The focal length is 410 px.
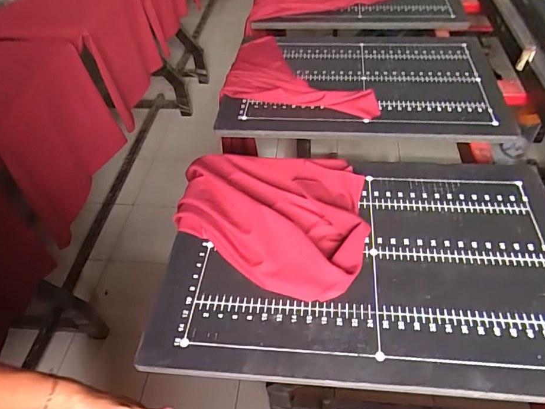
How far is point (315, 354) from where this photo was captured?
51.2cm

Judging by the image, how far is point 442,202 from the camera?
671 millimetres

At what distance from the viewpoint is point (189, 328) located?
1.830 feet

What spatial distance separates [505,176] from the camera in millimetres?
697

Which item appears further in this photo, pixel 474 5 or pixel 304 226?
pixel 474 5

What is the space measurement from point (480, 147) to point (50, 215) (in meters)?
1.21

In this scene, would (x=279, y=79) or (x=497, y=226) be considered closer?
(x=497, y=226)

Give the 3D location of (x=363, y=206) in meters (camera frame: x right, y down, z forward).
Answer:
(0.155, 0.003, 0.685)

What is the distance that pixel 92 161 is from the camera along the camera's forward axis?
131.1 cm

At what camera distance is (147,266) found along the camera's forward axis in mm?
1792

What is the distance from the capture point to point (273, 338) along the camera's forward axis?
533 millimetres

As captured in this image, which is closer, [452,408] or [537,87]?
[537,87]

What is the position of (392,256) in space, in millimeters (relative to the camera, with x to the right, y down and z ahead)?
(180, 79, 607)

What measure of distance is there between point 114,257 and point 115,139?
28.44 inches

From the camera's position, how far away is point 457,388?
0.47 meters

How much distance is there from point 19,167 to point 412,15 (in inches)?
49.13

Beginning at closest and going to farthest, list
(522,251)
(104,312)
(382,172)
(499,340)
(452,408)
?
(499,340) → (522,251) → (382,172) → (452,408) → (104,312)

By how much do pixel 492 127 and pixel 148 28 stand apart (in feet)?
5.16

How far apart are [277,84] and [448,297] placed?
592 millimetres

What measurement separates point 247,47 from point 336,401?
104.2 cm

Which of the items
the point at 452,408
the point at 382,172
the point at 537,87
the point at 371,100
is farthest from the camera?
the point at 452,408

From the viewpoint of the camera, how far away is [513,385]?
46.9cm

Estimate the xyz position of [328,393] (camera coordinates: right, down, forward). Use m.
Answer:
(0.169, 0.567, 1.214)
